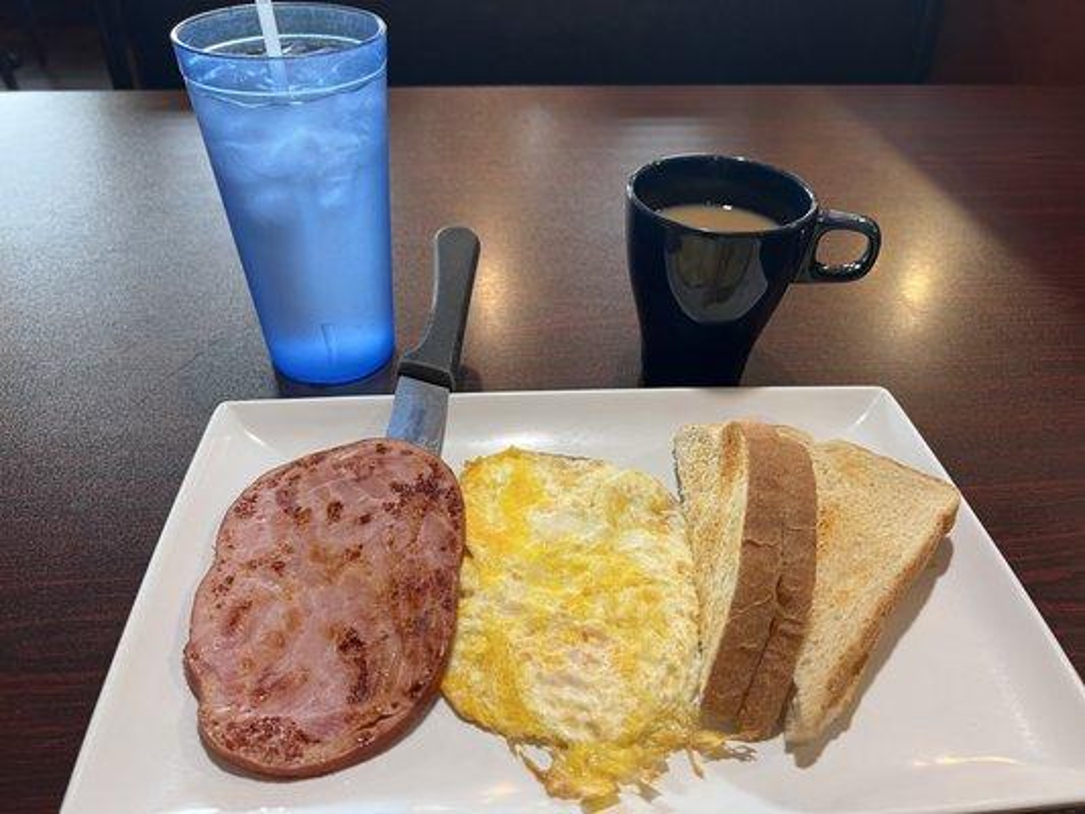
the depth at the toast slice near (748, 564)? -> 43.5cm
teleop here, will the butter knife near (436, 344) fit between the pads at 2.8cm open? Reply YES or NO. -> YES
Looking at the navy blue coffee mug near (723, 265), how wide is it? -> 8.7cm
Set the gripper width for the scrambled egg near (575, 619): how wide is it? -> 9.1cm
